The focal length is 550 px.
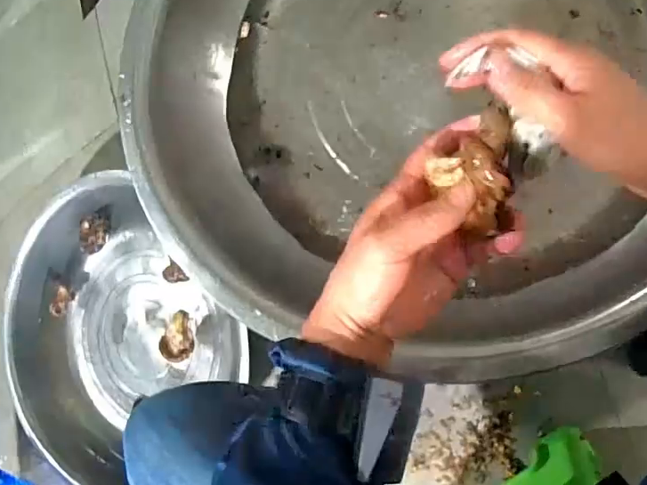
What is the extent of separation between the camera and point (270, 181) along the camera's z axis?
0.698 metres

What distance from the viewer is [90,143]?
1042 mm

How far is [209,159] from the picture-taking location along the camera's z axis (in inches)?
26.14

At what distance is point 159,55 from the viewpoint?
63.4 cm

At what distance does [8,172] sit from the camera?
42.98 inches

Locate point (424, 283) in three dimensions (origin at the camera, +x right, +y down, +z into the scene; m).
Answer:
(0.064, 0.026, 0.346)

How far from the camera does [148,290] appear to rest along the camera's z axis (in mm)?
927

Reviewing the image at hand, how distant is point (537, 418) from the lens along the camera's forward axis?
0.752 metres

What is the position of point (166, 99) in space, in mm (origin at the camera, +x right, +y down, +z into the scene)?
(-197, -176, 641)

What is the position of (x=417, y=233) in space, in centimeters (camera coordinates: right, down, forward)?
(5.4, -0.5, 31.4)

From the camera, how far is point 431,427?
0.796m

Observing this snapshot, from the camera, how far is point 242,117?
717 millimetres
